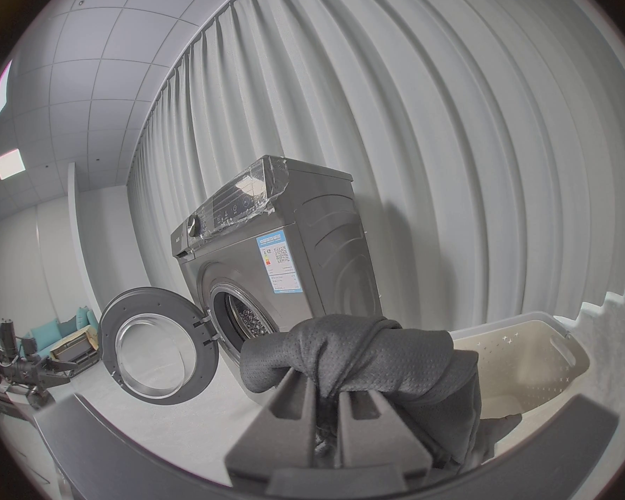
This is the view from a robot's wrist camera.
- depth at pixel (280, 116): 81 centimeters.
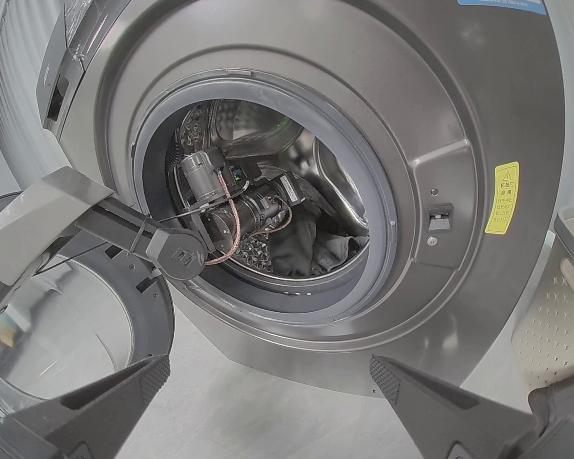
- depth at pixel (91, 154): 23 centimeters.
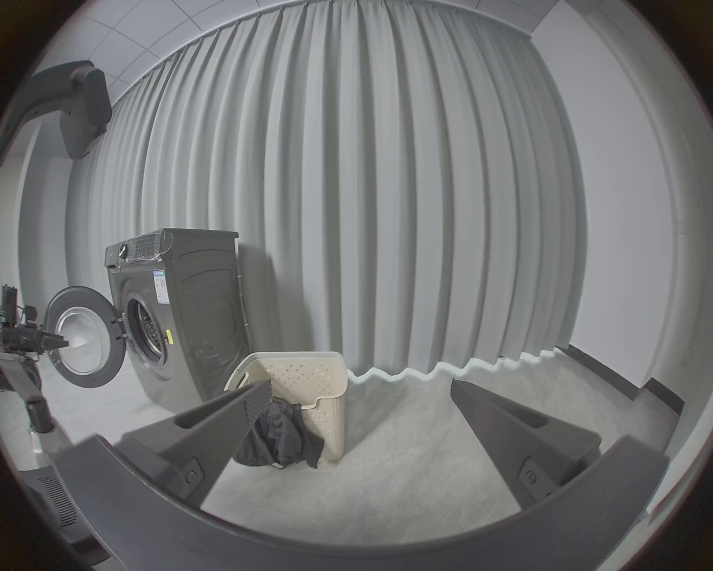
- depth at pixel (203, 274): 62 centimeters.
